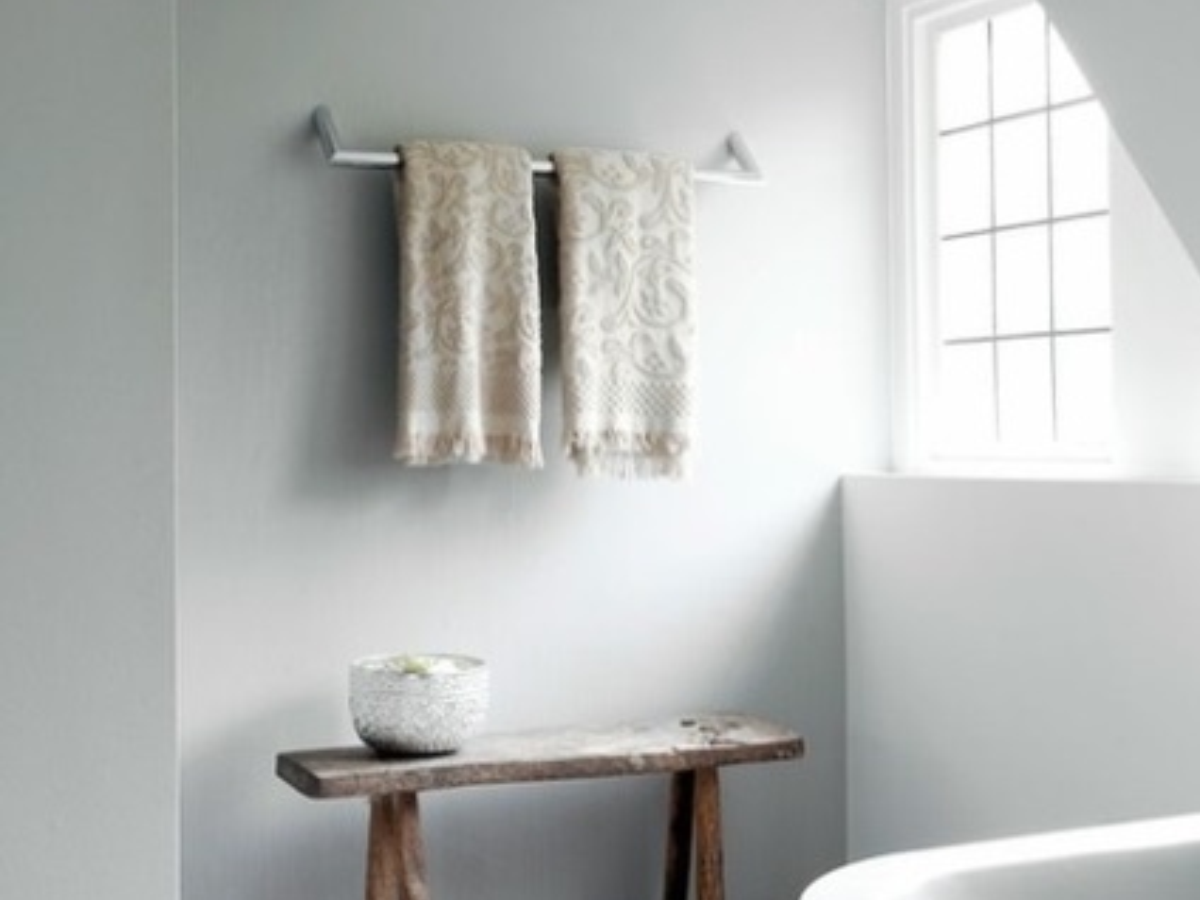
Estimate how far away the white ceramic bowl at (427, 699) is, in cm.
362.5
